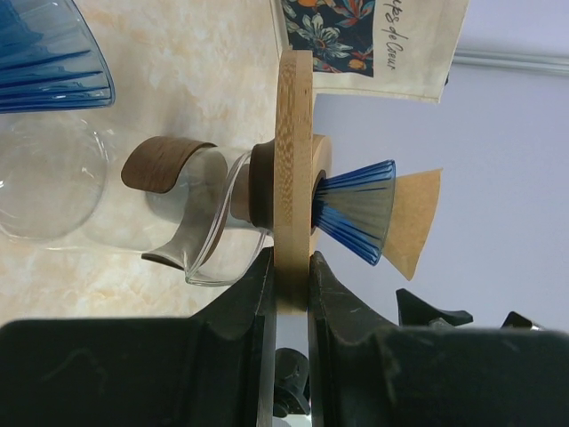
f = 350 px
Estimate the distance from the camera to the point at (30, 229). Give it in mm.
207 mm.
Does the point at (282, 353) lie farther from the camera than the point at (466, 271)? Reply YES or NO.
NO.
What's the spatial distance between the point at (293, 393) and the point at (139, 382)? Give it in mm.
507 mm.
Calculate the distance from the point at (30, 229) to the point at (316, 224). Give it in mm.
214 mm.
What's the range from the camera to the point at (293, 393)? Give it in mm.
479 mm.
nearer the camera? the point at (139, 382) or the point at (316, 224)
The point at (139, 382).
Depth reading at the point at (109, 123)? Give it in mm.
250 mm.
